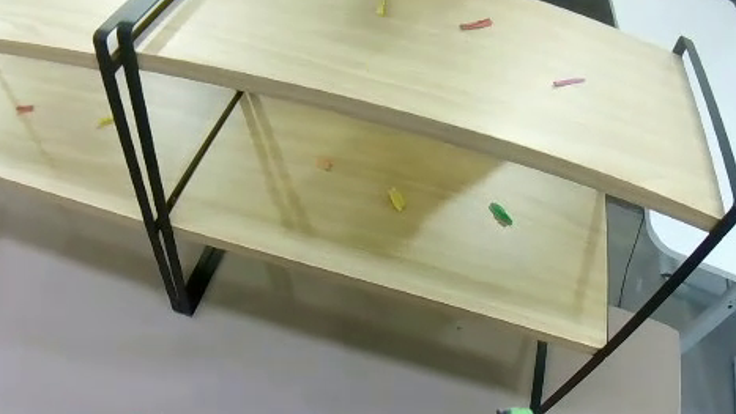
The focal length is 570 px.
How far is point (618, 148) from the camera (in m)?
0.312
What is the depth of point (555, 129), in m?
0.315
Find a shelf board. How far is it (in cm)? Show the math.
Position in the image: (260, 197)
Edges: (204, 158), (606, 273)
Size in the image = √((606 − 204)² + (273 − 158)²) = 418 px
True size ≈ 37.4 cm
Distance = focal length × true size ÷ size in the image = 570 × 37.4 ÷ 418 = 51.0 cm
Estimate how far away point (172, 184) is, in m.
0.472
